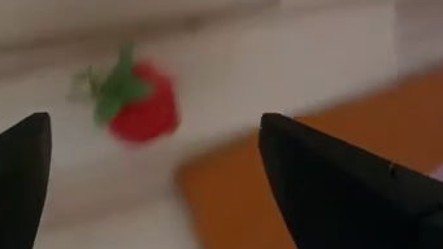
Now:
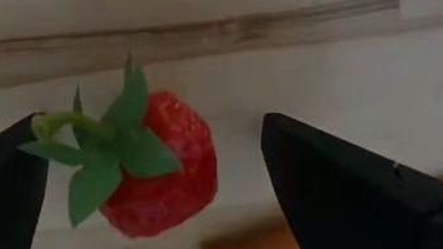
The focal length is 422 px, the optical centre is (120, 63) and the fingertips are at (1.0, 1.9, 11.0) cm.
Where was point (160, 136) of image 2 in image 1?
[144, 81]
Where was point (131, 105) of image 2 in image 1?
[126, 68]
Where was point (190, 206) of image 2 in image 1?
[164, 126]
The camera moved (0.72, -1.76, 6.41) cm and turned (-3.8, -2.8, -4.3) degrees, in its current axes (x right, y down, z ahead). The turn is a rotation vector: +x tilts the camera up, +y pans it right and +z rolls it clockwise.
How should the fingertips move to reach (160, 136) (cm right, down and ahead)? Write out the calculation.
In image 1: (144, 81)
Lens distortion: small
Without the rotation = (144, 81) rotated by (3.8, 2.8, 4.3) degrees = (164, 56)
Disparity in y = 56 − 136 = -80 px
Pixels from centre = 56 − 63 = -7 px
Depth = (focal length × move down − pixels from centre × move ahead) / disparity = (422 × (-1.76) − (-7) × 6.41) / (-80) = (-742.72 − (-44.87)) / (-80) = -697.85 / (-80) = 8.7 cm
Right of the camera = (x − centre x) × depth / focal length = (160 − 120) × 8.7 / 422 = 0.8 cm
Down from the camera = (y − centre y) × depth / focal length = (136 − 63) × 8.7 / 422 = 1.5 cm
From the fingertips = (right, down, depth) − fingertips = (0.8, 1.5, 8.7) − (1.0, 1.9, 11.0) = (-0.2, -0.4, -2.3) cm
Between the fingers? maybe
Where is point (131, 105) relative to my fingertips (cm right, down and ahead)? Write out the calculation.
In image 1: (126, 68)
Lens distortion: small
Without the rotation = (126, 68) rotated by (3.8, 2.8, 4.3) degrees = (147, 41)
Disparity in y = 41 − 105 = -64 px
Pixels from centre = 41 − 63 = -22 px
Depth = (focal length × move down − pixels from centre × move ahead) / disparity = (422 × (-1.76) − (-22) × 6.41) / (-64) = (-742.72 − (-141.02)) / (-64) = -601.7 / (-64) = 9.4 cm
Right of the camera = (x − centre x) × depth / focal length = (131 − 120) × 9.4 / 422 = 0.2 cm
Down from the camera = (y − centre y) × depth / focal length = (105 − 63) × 9.4 / 422 = 0.9 cm
From the fingertips = (right, down, depth) − fingertips = (0.2, 0.9, 9.4) − (1.0, 1.9, 11.0) = (-0.8, -1.0, -1.6) cm
Between the fingers? maybe
